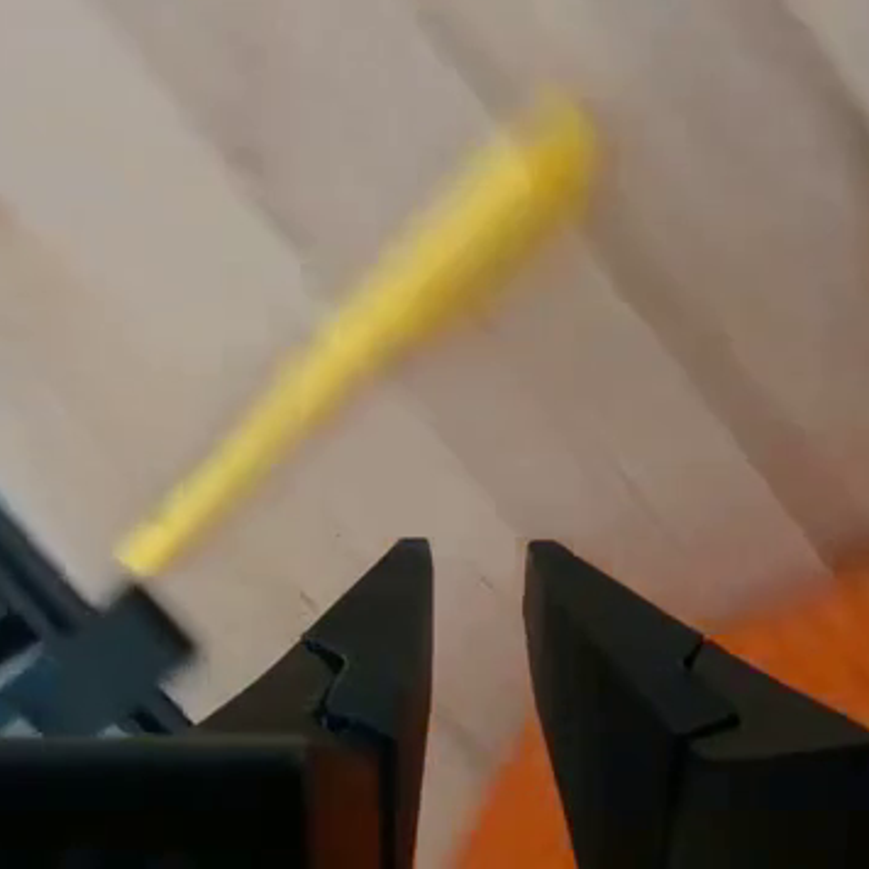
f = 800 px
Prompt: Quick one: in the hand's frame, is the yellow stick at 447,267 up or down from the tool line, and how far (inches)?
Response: up 1.3 inches

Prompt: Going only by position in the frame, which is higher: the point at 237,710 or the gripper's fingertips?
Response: the gripper's fingertips

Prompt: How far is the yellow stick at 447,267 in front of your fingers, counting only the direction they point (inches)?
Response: approximately 1.9 inches

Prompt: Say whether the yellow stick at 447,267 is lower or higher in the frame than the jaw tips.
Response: higher

